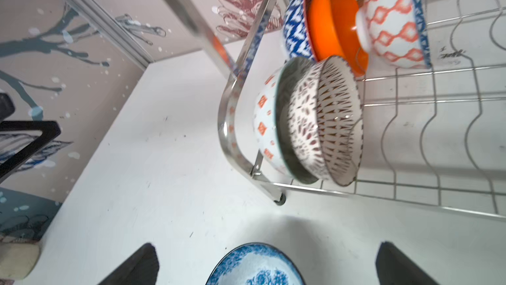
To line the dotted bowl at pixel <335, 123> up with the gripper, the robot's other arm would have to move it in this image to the left.
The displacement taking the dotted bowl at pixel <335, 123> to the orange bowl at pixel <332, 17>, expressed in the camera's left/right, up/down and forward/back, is 15 mm left, 98 mm up and 37 mm back.
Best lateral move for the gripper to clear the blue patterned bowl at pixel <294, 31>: left.
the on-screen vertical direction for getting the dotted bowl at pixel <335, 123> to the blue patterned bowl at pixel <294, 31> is up
